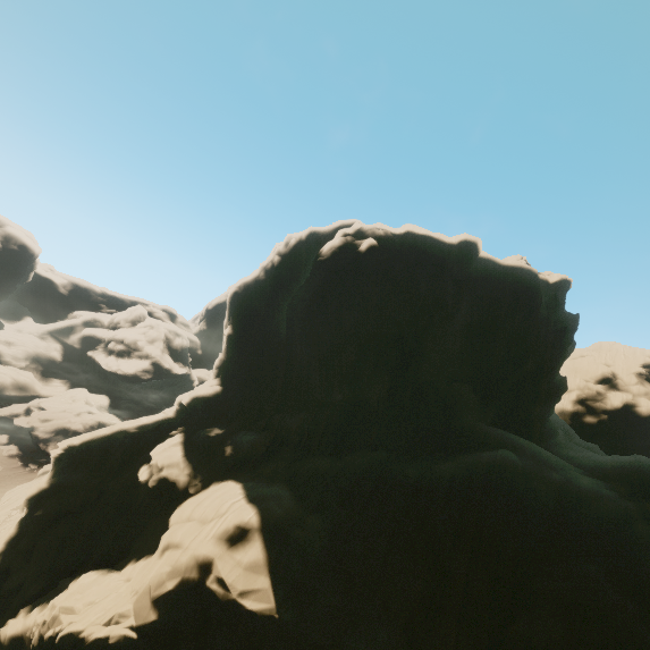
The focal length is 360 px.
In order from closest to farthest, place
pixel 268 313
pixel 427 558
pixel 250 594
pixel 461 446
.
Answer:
pixel 250 594 < pixel 427 558 < pixel 461 446 < pixel 268 313

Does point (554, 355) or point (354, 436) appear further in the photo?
point (554, 355)

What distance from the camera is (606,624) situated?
17.6 meters

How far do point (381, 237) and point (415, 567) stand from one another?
2488 centimetres

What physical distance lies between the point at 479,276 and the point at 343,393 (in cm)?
1739

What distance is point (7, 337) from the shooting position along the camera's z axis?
80.5m

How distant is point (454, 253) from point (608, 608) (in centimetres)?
2658

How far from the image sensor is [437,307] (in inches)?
1271

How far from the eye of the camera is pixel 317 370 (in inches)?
1327

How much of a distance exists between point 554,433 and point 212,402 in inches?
1267

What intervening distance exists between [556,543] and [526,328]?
62.5 feet

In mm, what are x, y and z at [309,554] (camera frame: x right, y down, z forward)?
(-934, 14044, 22090)

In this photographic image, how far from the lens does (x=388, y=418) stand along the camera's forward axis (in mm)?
32288

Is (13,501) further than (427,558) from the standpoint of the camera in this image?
Yes

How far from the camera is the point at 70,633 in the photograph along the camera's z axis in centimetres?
1928

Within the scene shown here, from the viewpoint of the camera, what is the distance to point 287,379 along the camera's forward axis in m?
34.4

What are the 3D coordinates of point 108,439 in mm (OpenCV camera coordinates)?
(-17692, 9372, 29838)

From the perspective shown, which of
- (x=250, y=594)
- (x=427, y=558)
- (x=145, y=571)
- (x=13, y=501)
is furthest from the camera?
(x=13, y=501)

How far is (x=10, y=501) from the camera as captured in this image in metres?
38.1

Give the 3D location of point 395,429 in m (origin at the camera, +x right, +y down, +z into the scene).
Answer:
(6.06, 8.89, 30.79)

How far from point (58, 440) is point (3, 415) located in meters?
11.0

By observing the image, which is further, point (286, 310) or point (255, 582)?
point (286, 310)

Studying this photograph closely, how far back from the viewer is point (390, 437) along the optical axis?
30.7 meters
